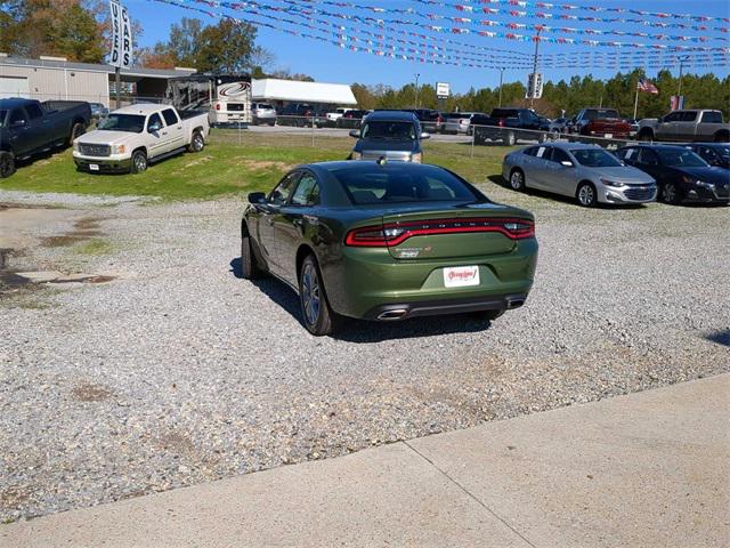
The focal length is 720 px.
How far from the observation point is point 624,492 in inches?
146

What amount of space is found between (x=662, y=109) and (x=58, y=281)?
257 ft

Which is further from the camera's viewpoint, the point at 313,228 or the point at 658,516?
the point at 313,228

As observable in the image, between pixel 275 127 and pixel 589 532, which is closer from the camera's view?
pixel 589 532

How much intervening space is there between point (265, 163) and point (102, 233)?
941 centimetres

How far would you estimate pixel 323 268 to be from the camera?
19.3ft

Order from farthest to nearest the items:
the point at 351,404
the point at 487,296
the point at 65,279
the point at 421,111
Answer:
the point at 421,111
the point at 65,279
the point at 487,296
the point at 351,404

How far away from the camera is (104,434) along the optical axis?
4.34 m

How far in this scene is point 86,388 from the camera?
5047 mm

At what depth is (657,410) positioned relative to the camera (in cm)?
479

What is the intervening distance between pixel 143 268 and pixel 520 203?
418 inches

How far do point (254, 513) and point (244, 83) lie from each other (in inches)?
1515

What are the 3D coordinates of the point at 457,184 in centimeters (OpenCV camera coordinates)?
(87, -84, 672)

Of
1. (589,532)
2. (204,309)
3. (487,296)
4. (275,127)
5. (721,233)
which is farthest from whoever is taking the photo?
(275,127)

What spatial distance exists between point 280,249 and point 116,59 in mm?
19879

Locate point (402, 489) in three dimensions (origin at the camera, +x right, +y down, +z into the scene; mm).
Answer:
(192, 1114, 3711)

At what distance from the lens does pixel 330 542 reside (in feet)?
10.6

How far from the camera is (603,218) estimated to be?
15148mm

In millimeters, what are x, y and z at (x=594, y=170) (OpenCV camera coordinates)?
(5362, -2408, 16703)

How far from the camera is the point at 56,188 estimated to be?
1939 centimetres

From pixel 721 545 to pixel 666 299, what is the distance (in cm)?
498

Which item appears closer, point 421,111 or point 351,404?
point 351,404

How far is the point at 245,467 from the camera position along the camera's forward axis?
3.96m
